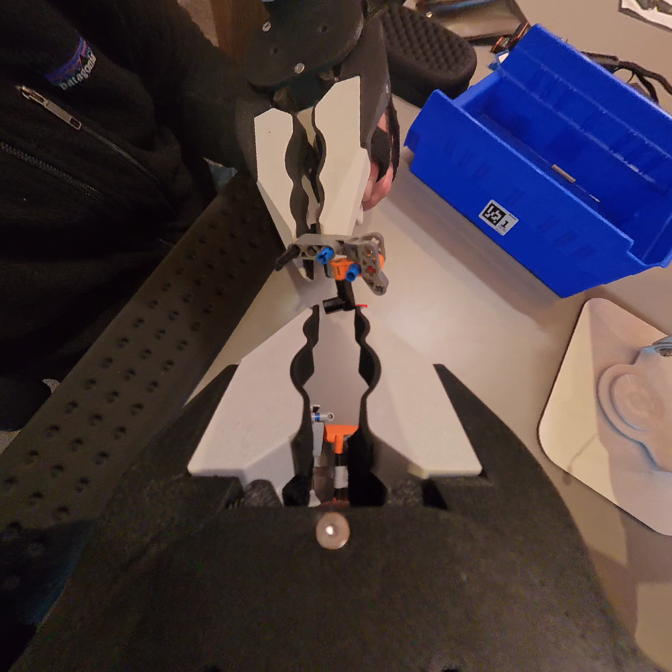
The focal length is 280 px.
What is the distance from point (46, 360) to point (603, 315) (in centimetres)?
63.3

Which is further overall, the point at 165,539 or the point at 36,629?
the point at 36,629

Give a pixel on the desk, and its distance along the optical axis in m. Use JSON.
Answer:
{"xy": [454, 327], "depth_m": 0.328}

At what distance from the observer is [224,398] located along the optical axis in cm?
8.1

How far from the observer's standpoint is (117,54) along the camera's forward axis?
24.5 cm

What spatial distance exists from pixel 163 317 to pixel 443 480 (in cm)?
28.6

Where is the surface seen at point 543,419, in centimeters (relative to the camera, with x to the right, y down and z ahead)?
(22.2, 8.9, 30.2)

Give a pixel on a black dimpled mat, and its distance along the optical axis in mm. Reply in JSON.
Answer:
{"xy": [145, 327], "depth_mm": 266}

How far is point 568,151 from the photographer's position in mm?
404

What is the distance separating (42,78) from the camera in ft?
0.679

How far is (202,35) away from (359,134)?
0.304 m

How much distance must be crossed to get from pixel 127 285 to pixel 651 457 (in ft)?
1.927

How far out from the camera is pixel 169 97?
29.4cm

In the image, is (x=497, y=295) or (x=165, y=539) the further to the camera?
(x=497, y=295)

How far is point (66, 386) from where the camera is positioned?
0.798 ft

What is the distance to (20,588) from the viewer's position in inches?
7.87

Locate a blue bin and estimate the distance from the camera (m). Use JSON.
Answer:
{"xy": [545, 152], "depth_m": 0.424}

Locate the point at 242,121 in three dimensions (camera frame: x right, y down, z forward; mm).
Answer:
(-56, -128, 169)

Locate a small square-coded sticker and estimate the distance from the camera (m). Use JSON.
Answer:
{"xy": [498, 217], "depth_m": 0.343}

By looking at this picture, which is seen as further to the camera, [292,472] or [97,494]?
[97,494]

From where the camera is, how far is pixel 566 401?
1.021 feet
